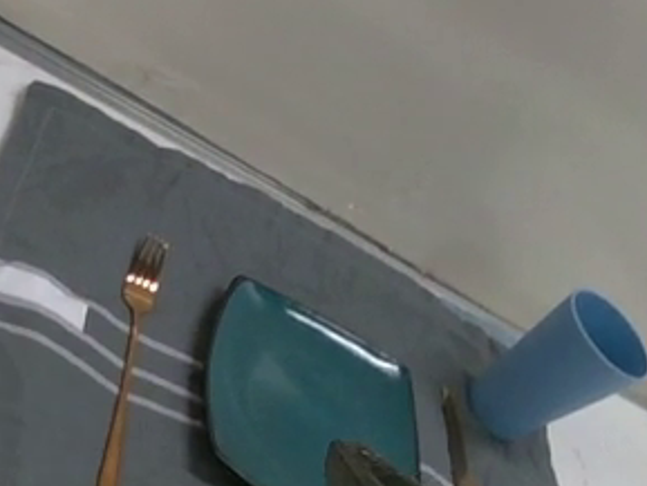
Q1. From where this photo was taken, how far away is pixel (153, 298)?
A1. 23.3 inches

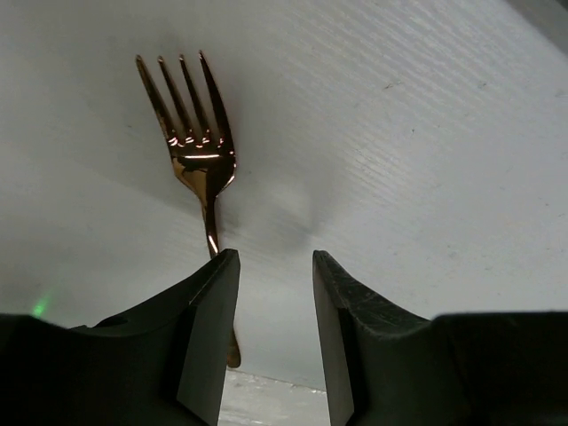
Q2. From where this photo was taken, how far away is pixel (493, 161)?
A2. 4.9 inches

